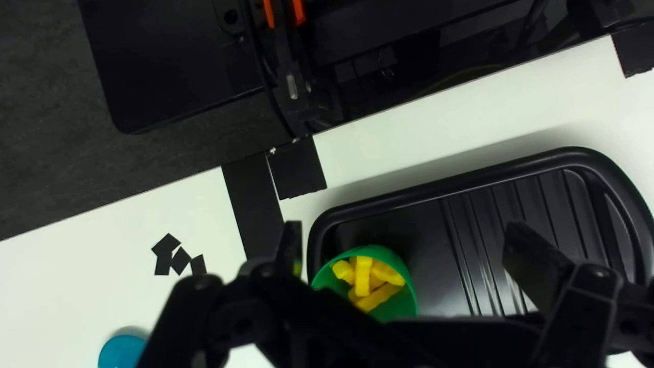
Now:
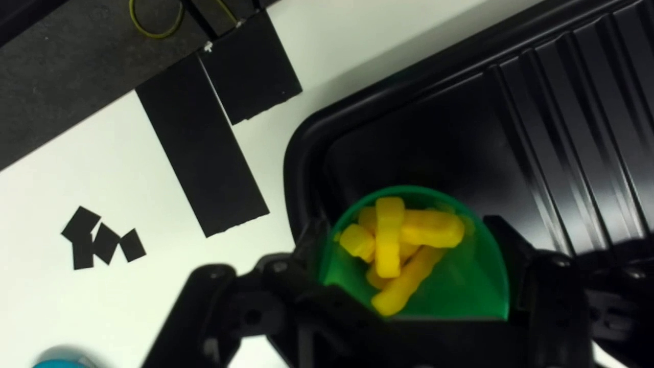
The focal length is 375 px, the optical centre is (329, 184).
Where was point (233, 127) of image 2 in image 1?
[279, 201]
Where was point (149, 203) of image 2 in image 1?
[216, 239]
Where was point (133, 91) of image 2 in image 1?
[219, 166]
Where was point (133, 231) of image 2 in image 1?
[200, 255]
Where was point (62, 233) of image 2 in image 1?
[152, 249]
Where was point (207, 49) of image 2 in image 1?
[272, 151]
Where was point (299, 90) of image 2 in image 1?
[325, 187]
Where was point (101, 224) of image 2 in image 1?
[180, 247]
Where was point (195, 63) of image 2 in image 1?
[263, 159]
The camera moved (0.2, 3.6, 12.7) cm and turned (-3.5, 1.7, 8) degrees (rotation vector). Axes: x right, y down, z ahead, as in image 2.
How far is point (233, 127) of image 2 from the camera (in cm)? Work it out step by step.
In image 1: (279, 201)
Lens distortion: small
Corrected for the turn = (279, 201) rotated by (3.5, -1.7, -8) degrees = (269, 186)
Shift in y = 186 - 127 = 59 px
Pixels from centre = 186 - 184 = 2 px
Depth = (focal length * move down - pixels from centre * move ahead) / shift = (375 * 3.6 - 2 * 12.7) / 59 = (1350 - 25.4) / 59 = 1324.6 / 59 = 22.5 cm
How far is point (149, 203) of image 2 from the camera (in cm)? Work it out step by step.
In image 1: (216, 239)
Lens distortion: small
Corrected for the turn = (216, 239) rotated by (3.5, -1.7, -8) degrees = (212, 232)
Shift in x = 212 - 149 = 63 px
Pixels from centre = 212 - 329 = -117 px
Depth = (focal length * move right - pixels from centre * move ahead) / shift = (375 * 0.2 - (-117) * 12.7) / 63 = (75 - (-1485.9)) / 63 = 1560.9 / 63 = 24.8 cm
